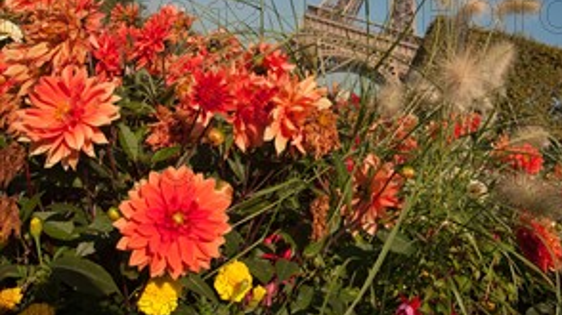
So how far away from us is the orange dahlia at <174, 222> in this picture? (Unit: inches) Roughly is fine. 24
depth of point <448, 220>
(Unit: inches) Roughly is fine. 35
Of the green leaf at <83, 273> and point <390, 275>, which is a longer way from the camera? point <390, 275>
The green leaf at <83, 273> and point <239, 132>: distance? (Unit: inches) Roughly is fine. 9
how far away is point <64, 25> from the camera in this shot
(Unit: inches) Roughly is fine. 30
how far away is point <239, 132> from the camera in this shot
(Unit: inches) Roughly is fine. 30
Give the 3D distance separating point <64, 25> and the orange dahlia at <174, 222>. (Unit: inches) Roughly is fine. 11
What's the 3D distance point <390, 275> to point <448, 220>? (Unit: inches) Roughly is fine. 4
